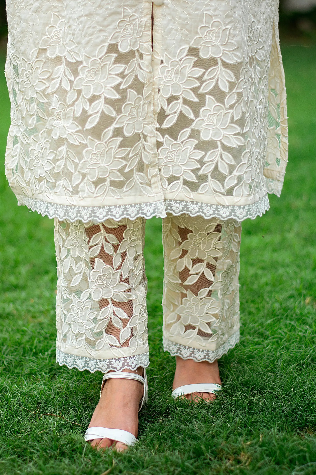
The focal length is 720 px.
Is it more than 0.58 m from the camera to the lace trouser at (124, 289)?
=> Yes
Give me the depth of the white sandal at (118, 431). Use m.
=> ~1.286 m
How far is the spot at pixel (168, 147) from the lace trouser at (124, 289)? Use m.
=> ~0.266 m
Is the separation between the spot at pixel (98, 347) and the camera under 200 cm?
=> Yes
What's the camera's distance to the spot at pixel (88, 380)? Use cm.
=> ~152.4 cm
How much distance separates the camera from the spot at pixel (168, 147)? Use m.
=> ~1.243 m
